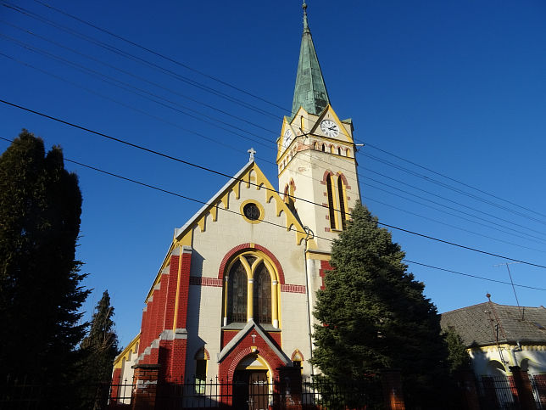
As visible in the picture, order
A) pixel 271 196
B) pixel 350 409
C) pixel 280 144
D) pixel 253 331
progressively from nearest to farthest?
pixel 350 409 < pixel 253 331 < pixel 271 196 < pixel 280 144

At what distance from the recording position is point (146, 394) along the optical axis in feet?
38.2

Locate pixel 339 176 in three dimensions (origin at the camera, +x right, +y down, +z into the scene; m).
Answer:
(4.49, -1.89, 26.12)

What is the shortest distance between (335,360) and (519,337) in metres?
19.0

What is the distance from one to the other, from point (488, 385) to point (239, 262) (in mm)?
19449

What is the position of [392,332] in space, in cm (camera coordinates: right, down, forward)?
(524, 559, 1702)

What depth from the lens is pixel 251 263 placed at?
20672 millimetres

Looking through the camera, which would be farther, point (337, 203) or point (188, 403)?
point (337, 203)

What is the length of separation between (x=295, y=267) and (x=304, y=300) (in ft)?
5.92

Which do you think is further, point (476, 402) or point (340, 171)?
point (340, 171)

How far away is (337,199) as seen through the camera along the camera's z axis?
82.9ft

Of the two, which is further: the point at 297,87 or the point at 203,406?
the point at 297,87

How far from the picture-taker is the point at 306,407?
1759cm

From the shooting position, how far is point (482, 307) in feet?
110

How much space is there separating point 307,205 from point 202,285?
8.79 meters

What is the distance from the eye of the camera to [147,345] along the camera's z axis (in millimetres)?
23188

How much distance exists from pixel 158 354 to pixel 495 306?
94.0 feet

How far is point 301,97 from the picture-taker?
98.7 feet

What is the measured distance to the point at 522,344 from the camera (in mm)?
28078

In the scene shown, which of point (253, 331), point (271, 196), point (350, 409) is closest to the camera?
point (350, 409)

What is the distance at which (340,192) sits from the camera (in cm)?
2580

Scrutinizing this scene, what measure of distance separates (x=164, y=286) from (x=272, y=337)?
6.08 metres

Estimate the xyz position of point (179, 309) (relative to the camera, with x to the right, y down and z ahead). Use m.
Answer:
(-4.32, 4.81, 17.84)
